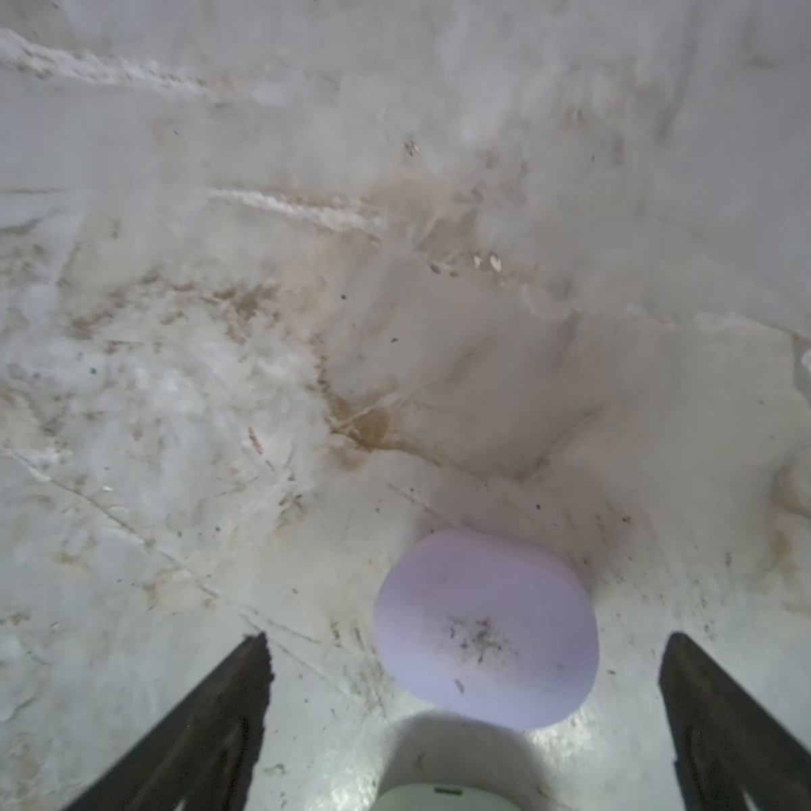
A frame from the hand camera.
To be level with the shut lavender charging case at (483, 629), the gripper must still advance 1.5cm.
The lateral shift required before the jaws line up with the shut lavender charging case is 0.5cm to the right.
